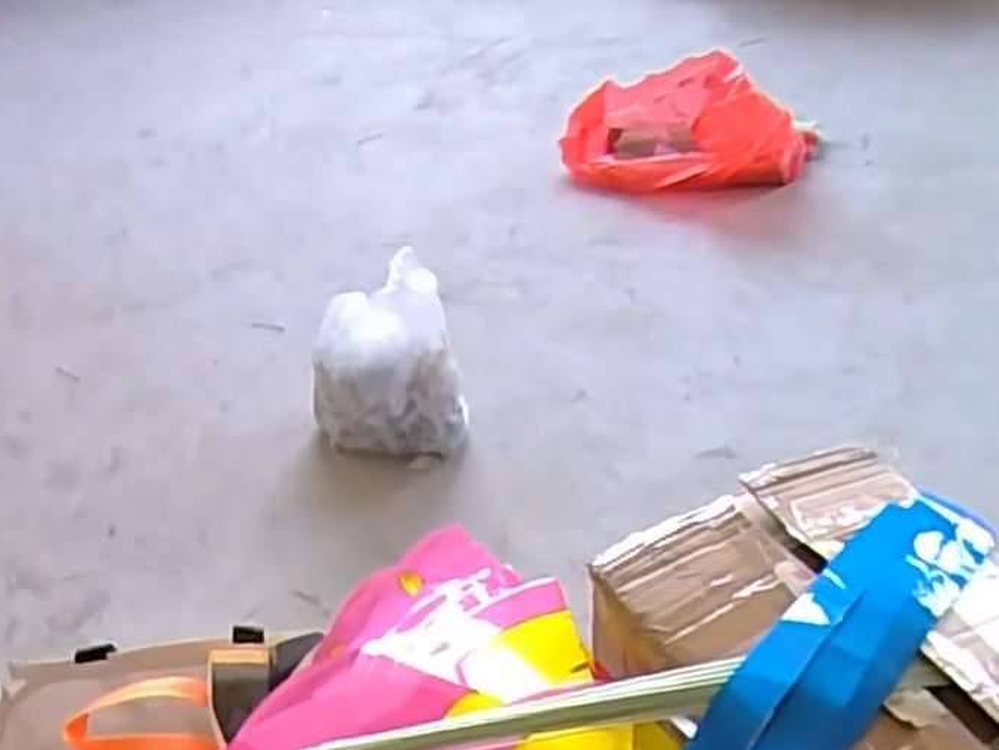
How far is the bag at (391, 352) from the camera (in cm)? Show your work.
Endpoints: (405, 245), (404, 457)
Actual span ≈ 32.6 cm
Apparent span = sqrt((405 - 404)^2 + (457 - 245)^2) = 212 px
Focal length ≈ 1040 px
Depth = focal length * actual span / apparent span = 1040 * 32.6 / 212 = 159.9 cm
